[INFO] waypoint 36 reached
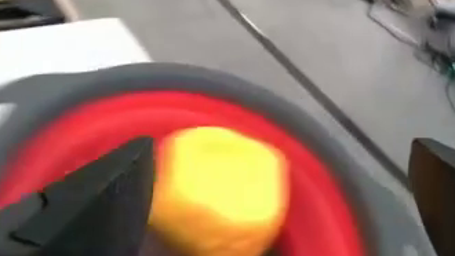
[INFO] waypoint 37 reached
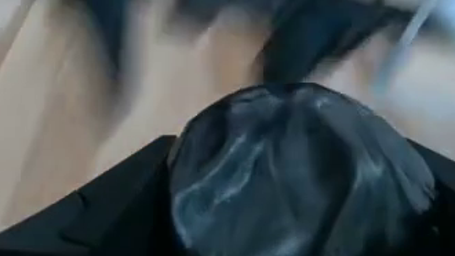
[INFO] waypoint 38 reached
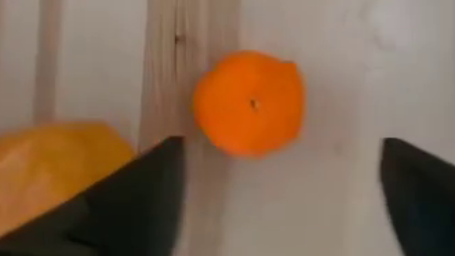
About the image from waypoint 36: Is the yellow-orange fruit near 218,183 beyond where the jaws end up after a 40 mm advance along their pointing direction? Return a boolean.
true

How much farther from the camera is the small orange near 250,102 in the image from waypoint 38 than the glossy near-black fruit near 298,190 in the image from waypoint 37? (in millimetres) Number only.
77

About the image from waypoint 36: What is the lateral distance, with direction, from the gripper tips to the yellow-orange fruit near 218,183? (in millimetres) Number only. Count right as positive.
-23

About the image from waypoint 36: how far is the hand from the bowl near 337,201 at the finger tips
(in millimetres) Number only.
154

